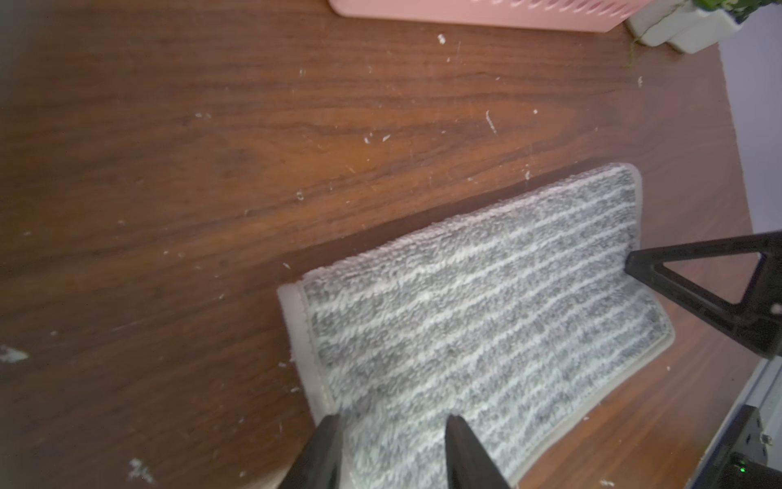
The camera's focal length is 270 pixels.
1. how far left or right do the fingers have to go to be in line with the fabric at (487,322)
Report lengths in cm. No need to be exact. Reply in plain English.
That's 5cm to the right.
2. How far in the gripper's pointing direction does the fabric at (487,322) lie beyond the fingertips, in cm? No need to be exact. Reply in plain English.
Around 5cm to go.
